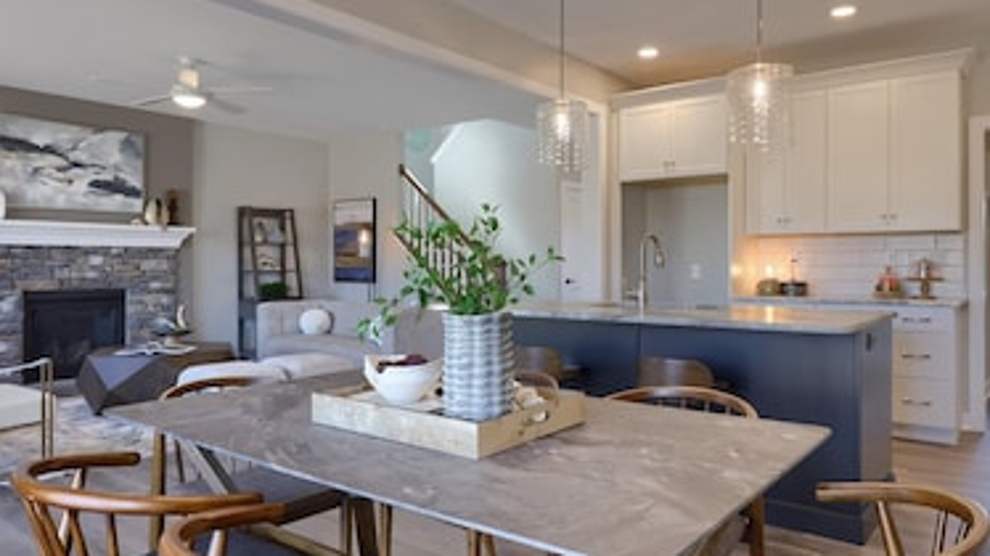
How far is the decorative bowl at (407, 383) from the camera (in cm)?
171.7
